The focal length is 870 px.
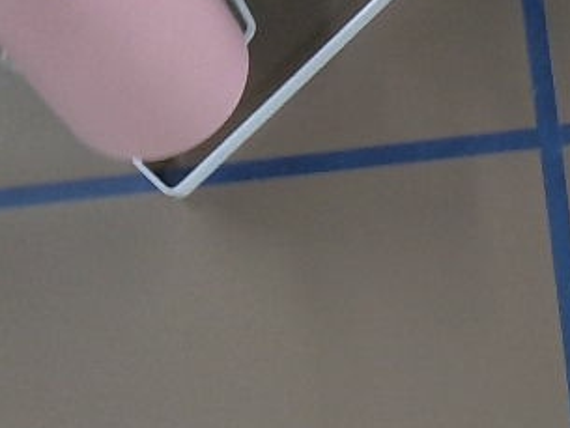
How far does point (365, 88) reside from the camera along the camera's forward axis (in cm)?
39.4

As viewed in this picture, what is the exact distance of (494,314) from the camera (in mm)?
373

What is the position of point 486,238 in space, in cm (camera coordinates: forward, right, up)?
(37.8, 8.9, -1.0)

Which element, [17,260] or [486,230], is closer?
[486,230]

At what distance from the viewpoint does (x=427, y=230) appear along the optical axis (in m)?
0.382

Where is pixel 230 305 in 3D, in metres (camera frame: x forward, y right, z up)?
(0.390, -0.024, -0.041)

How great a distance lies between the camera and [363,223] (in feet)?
1.267

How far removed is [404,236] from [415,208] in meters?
0.013

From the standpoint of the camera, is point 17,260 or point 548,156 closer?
point 548,156

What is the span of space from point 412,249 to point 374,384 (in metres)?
0.062

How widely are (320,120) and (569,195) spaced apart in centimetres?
11.6

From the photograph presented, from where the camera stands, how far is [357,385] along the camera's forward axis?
377 millimetres

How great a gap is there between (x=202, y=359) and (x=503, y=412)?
0.442 ft

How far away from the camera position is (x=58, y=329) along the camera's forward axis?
0.399 meters

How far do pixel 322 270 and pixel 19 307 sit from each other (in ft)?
0.443

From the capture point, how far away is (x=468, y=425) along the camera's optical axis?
0.368 m

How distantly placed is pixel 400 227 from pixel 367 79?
0.068 meters

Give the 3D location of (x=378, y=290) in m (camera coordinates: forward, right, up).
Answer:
(0.381, 0.041, -0.034)

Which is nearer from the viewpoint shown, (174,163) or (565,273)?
(565,273)

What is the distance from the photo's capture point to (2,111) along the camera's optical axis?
0.415 meters

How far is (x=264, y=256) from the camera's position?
39.0 cm
